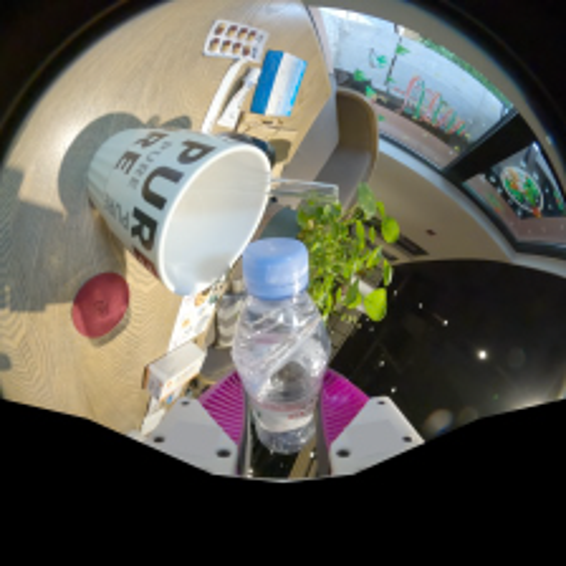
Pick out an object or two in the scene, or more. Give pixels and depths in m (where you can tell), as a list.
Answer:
- upright bottle (281, 342): 0.093 m
- pale wooden desk (64, 241)
- plant (349, 253): 0.333 m
- white cup (178, 198): 0.071 m

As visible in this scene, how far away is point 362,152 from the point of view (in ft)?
3.82

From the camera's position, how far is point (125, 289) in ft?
0.69

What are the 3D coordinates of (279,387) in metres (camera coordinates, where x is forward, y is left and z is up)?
(0.099, 0.003, -0.051)

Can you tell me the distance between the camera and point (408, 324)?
11.446 feet

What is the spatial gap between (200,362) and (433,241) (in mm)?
3059

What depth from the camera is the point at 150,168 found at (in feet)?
0.24

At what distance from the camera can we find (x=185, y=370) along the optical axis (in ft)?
1.31

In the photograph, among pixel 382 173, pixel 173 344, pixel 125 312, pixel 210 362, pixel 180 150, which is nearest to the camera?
pixel 180 150

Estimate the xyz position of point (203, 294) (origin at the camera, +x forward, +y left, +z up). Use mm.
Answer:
(424, 163, -25)

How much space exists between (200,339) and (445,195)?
182.4cm

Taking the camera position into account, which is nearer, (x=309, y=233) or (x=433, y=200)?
(x=309, y=233)

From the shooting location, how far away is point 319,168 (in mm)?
1185

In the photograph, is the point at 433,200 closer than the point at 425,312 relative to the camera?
Yes

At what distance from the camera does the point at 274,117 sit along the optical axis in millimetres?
274

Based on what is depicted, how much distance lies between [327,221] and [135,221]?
0.27m

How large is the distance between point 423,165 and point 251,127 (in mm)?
1604

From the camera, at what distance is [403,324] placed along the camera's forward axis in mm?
3665
